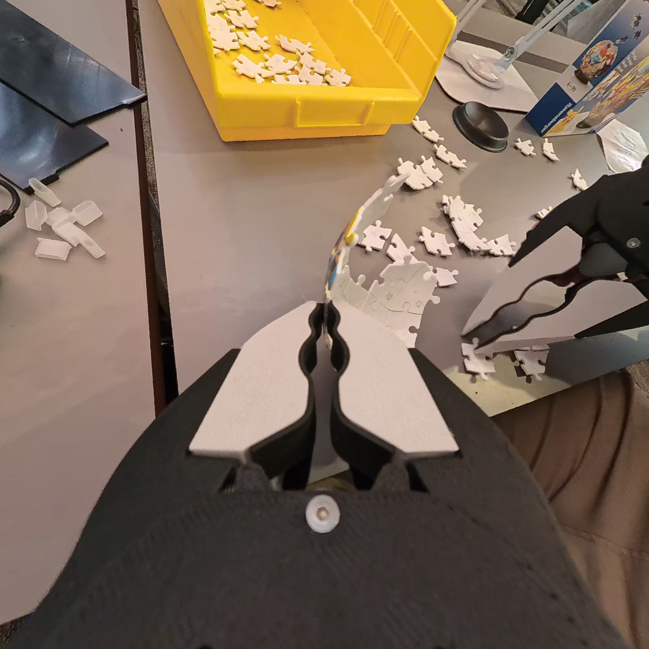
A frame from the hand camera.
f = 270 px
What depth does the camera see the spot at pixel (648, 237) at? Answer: 0.160 meters
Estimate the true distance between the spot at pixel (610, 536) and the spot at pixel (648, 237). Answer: 0.262 meters
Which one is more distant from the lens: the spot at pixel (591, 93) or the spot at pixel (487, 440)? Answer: the spot at pixel (591, 93)
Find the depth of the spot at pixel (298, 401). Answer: 0.075 meters
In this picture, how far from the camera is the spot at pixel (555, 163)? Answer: 0.417 meters
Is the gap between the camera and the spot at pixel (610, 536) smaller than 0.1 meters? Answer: nope
